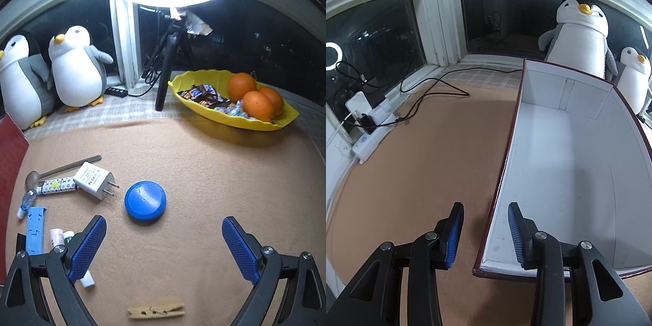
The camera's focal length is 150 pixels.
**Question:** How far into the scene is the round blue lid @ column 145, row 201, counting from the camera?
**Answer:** 17.6 cm

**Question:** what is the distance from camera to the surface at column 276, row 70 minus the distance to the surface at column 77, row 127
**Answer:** 6.3 cm

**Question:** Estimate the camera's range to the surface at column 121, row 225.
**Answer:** 17.2 cm

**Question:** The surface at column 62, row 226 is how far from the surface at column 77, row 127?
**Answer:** 20.6 cm

